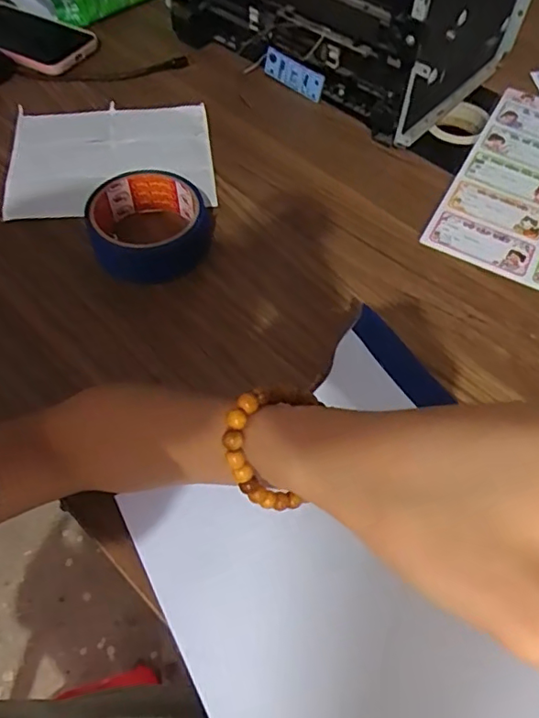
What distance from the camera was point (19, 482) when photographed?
0.892 ft

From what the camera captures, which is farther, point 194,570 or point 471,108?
point 471,108

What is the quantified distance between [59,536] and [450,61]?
0.97 meters

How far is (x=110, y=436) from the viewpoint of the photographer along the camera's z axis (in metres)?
0.26

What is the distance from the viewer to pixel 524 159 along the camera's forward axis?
53.1 cm

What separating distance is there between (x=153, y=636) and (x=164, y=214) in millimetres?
780

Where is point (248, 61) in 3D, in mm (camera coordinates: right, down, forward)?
(-21, -304, 571)

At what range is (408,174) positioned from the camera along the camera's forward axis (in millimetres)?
511

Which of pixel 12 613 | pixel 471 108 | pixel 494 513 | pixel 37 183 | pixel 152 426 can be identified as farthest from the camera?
pixel 12 613

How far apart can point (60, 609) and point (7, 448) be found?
2.736 feet

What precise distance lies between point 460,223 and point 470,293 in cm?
7.6

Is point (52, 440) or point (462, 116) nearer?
point (52, 440)

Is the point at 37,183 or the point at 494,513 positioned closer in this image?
the point at 494,513

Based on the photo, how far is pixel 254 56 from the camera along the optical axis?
1.845 feet

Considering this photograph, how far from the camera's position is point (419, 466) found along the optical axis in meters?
0.13

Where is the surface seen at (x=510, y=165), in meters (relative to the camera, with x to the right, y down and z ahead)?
(0.226, -0.182, 0.526)

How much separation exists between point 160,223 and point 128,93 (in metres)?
0.17

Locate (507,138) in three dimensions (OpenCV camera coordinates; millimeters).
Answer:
(231, -214, 544)

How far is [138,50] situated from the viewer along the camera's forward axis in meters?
0.59

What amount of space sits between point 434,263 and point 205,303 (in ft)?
0.62

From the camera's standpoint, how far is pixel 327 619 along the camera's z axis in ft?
0.99

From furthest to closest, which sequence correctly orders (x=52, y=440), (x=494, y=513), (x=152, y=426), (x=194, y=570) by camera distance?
(x=194, y=570)
(x=52, y=440)
(x=152, y=426)
(x=494, y=513)

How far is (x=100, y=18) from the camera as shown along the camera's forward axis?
0.61 metres
